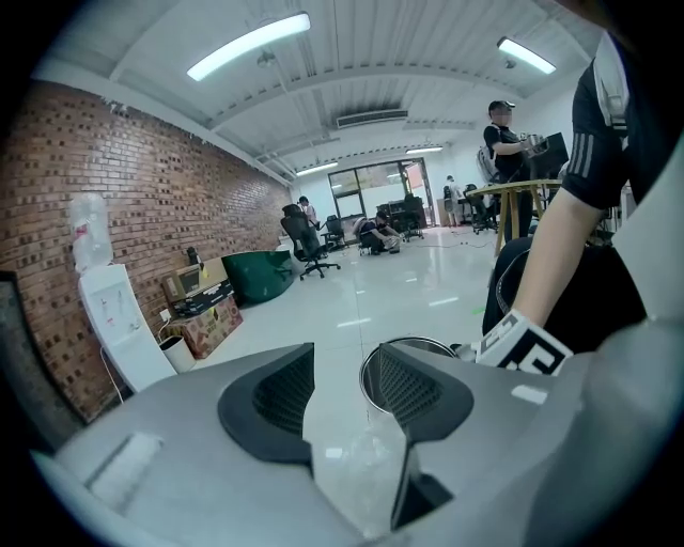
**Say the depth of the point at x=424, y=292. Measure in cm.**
124.5

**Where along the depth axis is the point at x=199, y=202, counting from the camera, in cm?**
150.4

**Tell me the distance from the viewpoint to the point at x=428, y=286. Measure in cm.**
131.4

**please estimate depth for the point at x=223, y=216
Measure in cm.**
193.9

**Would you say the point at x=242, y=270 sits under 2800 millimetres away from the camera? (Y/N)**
Y

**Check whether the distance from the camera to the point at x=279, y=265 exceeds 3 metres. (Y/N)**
N

